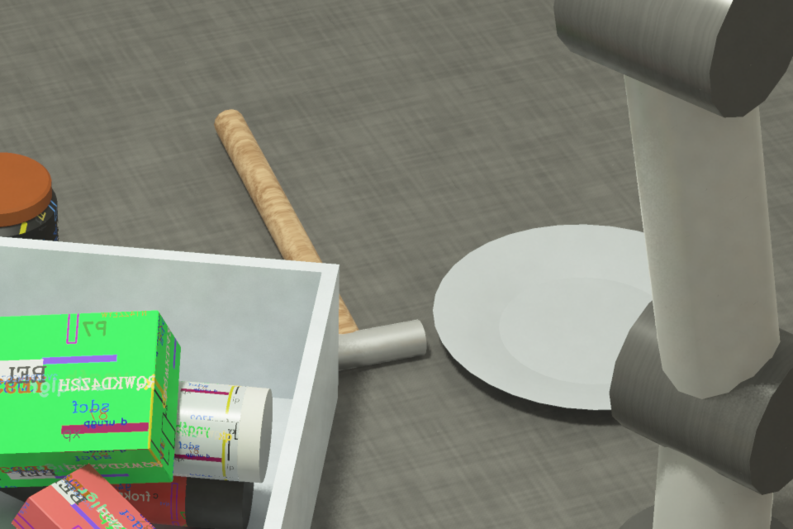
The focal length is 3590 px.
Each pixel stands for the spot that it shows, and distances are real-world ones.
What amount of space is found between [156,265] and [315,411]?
6.96 inches

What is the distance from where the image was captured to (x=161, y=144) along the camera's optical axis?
2918 mm

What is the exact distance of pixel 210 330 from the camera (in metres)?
2.612

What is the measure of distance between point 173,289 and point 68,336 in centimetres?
21.8

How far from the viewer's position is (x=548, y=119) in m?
2.959

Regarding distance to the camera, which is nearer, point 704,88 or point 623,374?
point 704,88

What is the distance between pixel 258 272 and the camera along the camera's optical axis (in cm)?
257.7

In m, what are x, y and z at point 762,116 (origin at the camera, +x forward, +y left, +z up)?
(2.969, -0.303, 0.123)

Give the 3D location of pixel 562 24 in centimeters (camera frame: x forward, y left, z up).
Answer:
(212.1, -9.8, 14.2)

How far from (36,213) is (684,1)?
2.379ft

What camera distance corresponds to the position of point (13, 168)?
104.88 inches

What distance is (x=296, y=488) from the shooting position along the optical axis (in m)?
2.409

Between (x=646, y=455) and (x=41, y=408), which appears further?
(x=646, y=455)

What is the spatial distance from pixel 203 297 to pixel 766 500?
455 mm

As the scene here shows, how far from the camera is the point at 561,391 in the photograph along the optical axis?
263.9cm

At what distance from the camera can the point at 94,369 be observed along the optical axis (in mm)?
2373

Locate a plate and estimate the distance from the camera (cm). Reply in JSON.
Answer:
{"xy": [546, 311], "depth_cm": 273.3}
